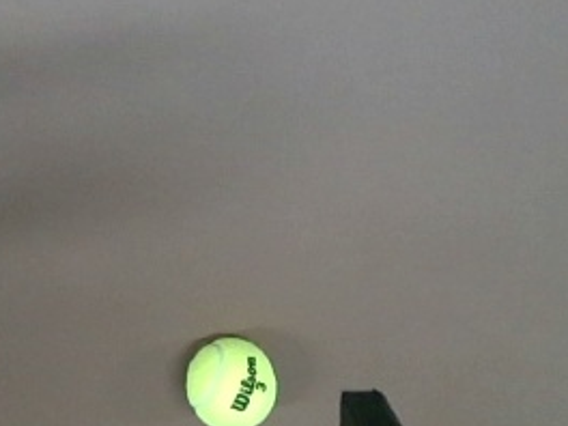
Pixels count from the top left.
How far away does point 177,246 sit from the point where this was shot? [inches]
25.7 inches or so.
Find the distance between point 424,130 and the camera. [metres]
0.647 metres or so.
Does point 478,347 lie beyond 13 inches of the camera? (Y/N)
Y
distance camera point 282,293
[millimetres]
It's 679 millimetres away.
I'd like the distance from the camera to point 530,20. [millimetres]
I'd say 629 millimetres.
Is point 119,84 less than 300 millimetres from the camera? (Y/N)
N
